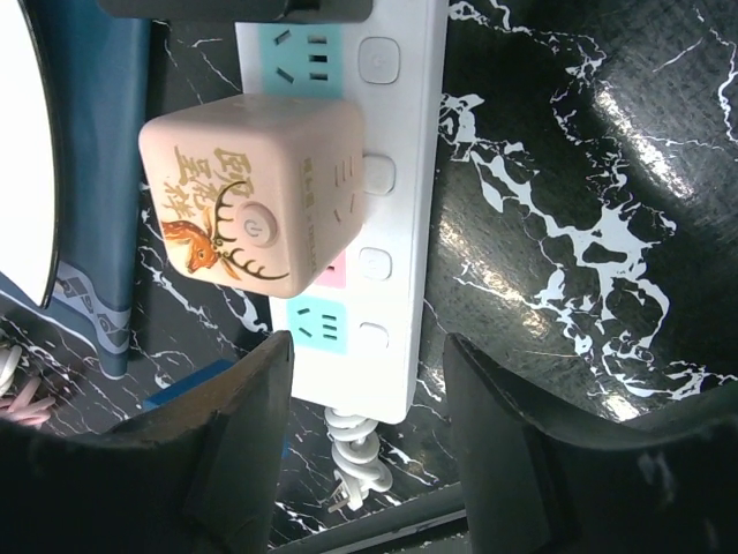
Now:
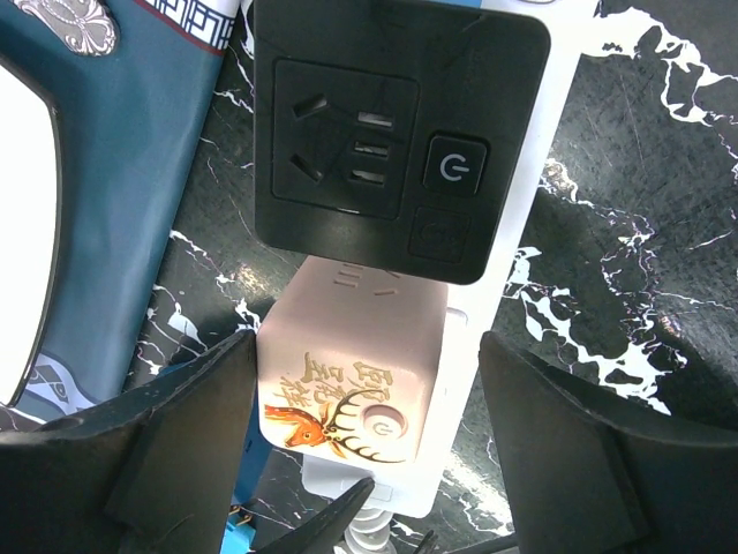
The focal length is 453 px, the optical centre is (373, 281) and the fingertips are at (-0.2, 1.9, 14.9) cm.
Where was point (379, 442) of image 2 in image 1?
[260, 252]
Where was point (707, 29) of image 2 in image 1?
out of view
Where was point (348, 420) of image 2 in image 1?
[229, 227]
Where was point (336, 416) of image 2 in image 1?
[217, 223]
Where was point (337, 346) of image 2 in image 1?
[199, 134]
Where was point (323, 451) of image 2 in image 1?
[220, 274]
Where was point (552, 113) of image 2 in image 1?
out of view
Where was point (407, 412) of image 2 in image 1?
[272, 206]
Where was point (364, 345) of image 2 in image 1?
[223, 131]
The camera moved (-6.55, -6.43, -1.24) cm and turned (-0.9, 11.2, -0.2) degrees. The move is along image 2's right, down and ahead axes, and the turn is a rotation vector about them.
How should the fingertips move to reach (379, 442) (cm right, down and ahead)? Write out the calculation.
In image 1: (260, 252)
Lens distortion: small
Corrected for the turn = (260, 252) rotated by (0.9, -11.2, 0.2) degrees = (160, 242)
Disparity in x = 160 - 379 = -219 px
Pixels from centre = 160 - 373 = -213 px
Depth = (focal length * move right - pixels from centre * move ahead) / disparity = (453 * (-6.55) - (-213) * (-1.24)) / (-219) = (-2967.15 - 264.12) / (-219) = -3231.27 / (-219) = 14.8 cm
Right of the camera = (x - centre x) * depth / focal length = (379 - 373) * 14.8 / 453 = 0.2 cm
Down from the camera = (y - centre y) * depth / focal length = (442 - 281) * 14.8 / 453 = 5.3 cm
From the fingertips = (right, down, depth) - fingertips = (0.2, 5.3, 14.8) - (-0.2, 1.9, 14.9) = (0.4, 3.4, -0.1) cm
Would closing now pinch that exact spot? no
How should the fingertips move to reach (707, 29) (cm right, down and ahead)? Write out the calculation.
In image 1: out of view, so can't triangulate
Depth by eye ~ 15.0 cm
Right of the camera ~ 11.2 cm
Down from the camera ~ -8.5 cm
From the fingertips = (right, down, depth) - fingertips = (11.2, -8.5, 15.0) - (-0.2, 1.9, 14.9) = (11.4, -10.4, 0.1) cm
Would closing now pinch that exact spot? no
